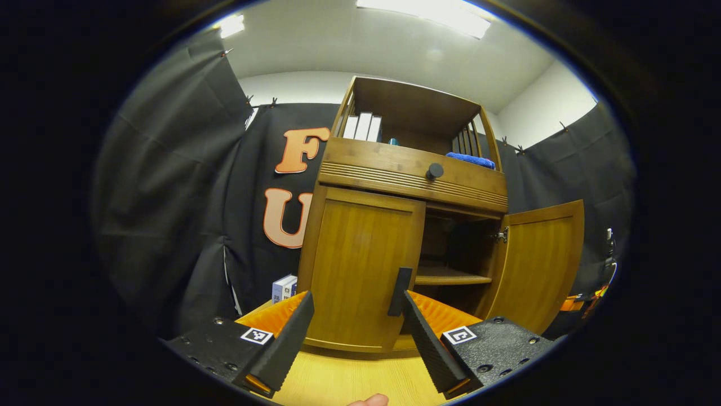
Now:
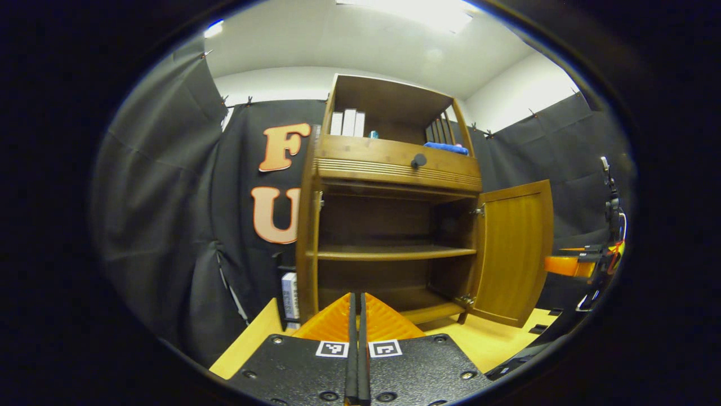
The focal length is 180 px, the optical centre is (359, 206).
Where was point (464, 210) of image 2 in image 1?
[486, 232]
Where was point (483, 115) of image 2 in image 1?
[515, 129]
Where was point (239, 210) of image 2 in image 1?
[252, 209]
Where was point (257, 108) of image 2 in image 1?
[281, 110]
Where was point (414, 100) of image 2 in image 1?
[440, 106]
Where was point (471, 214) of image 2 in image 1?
[492, 238]
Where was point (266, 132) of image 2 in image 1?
[286, 134]
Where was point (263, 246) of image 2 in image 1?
[269, 247]
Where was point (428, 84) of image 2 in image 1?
[460, 94]
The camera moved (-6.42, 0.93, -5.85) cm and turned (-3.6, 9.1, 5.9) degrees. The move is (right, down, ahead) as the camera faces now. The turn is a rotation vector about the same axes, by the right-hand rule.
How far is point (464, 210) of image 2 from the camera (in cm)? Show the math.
In image 1: (486, 232)
Lens distortion: too large to triangulate
Depth by eye ~ 58.3 cm
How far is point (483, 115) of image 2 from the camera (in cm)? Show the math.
In image 1: (515, 129)
Lens distortion: too large to triangulate
Depth by eye ~ 126.2 cm
